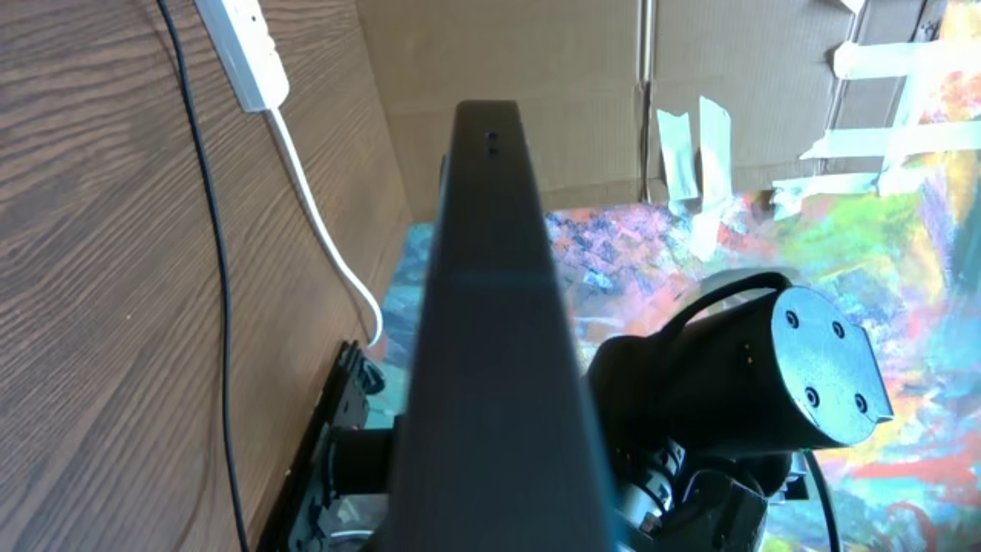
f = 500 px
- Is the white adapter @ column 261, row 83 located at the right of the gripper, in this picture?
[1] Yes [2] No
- 2
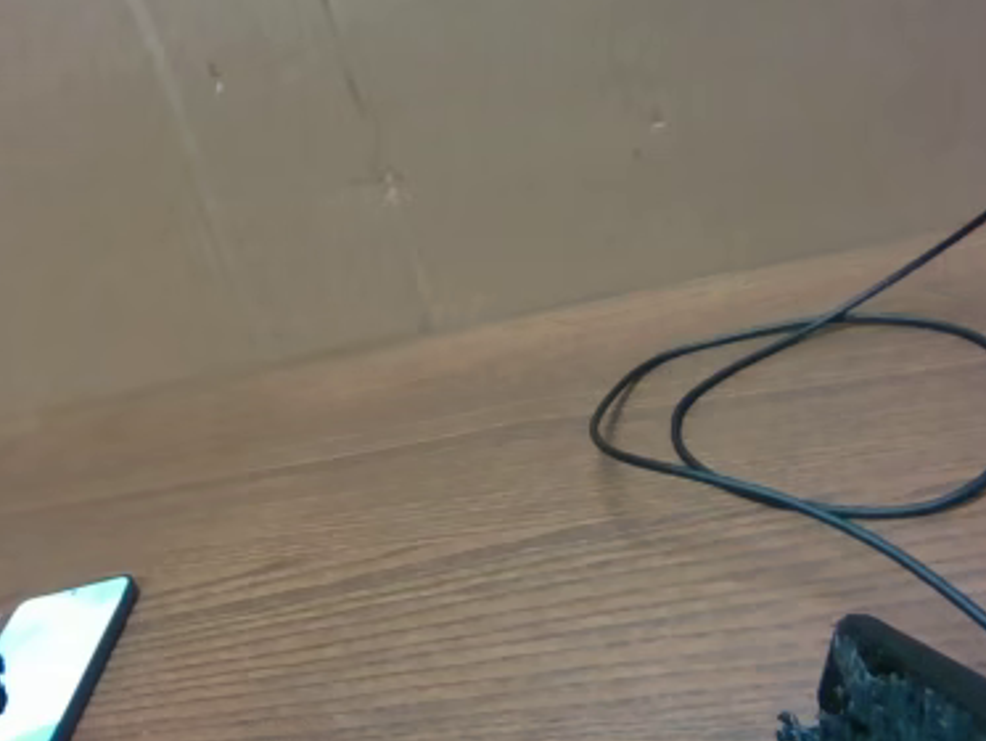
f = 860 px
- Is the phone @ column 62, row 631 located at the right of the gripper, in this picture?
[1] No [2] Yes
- 1
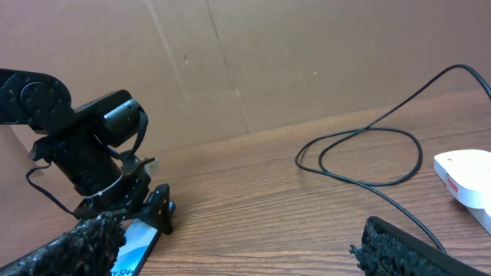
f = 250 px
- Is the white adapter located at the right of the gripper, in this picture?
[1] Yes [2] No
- 1
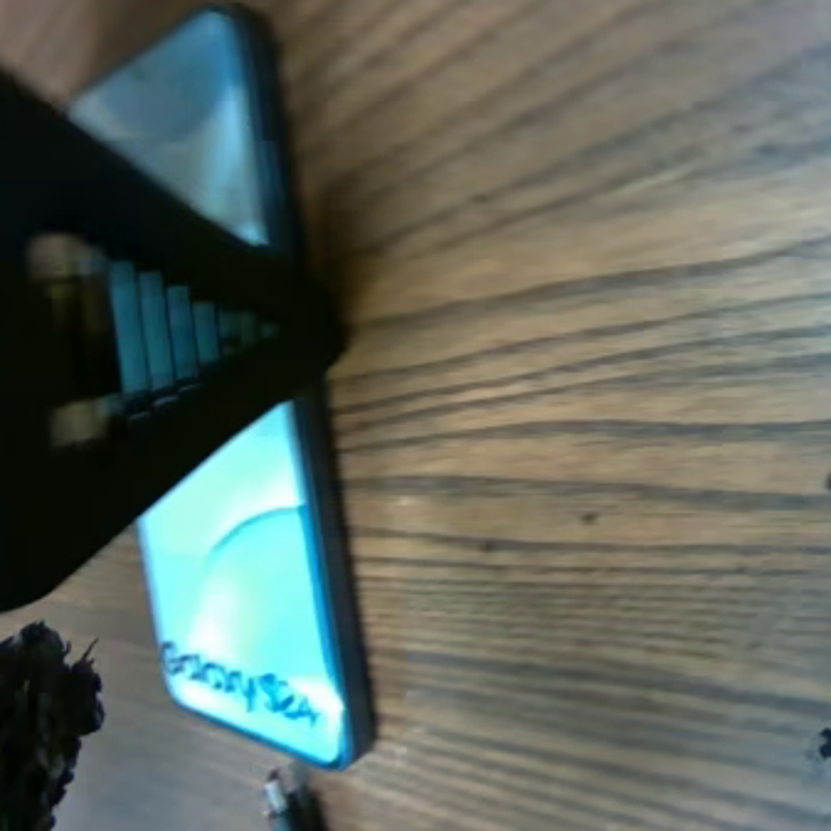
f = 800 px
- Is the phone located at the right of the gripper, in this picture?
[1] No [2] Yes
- 1
